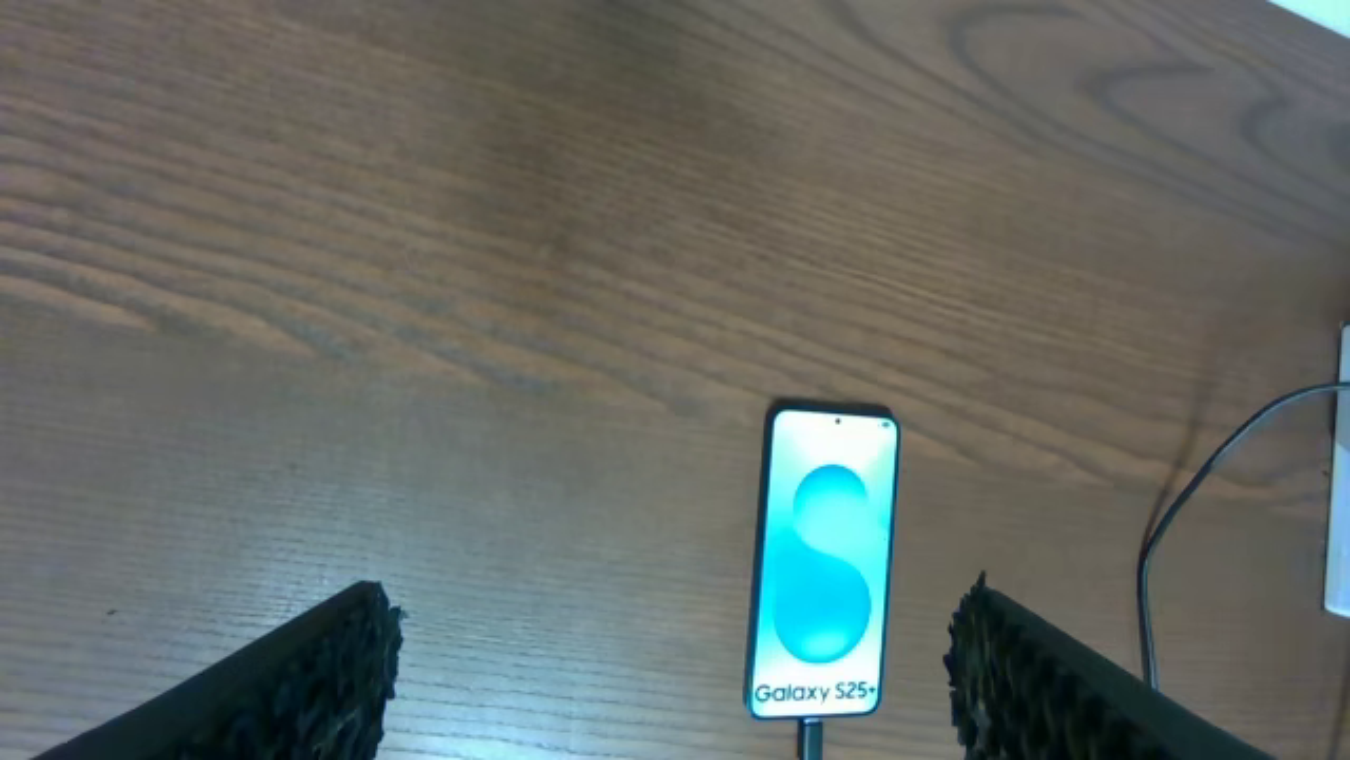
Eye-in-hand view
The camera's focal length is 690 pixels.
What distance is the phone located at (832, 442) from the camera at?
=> 14.0 inches.
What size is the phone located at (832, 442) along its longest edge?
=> 6.3 inches.
